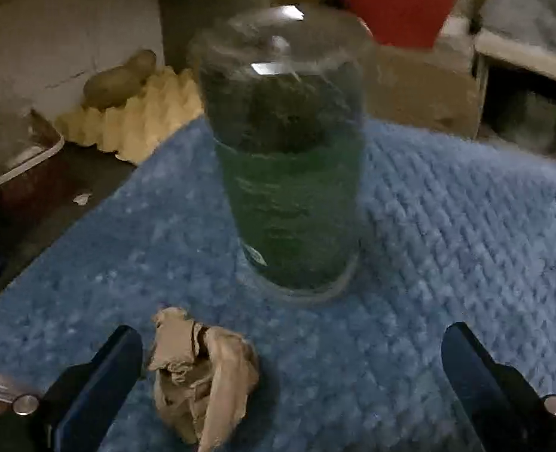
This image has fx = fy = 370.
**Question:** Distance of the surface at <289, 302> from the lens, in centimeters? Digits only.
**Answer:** 18.0

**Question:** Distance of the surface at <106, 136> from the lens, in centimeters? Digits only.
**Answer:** 49.9

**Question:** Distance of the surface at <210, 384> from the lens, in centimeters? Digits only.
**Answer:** 11.6

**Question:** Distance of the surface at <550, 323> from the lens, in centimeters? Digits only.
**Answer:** 15.5

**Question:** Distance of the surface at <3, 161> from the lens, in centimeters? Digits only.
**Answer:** 33.5

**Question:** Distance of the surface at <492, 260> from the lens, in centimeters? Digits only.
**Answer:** 18.9

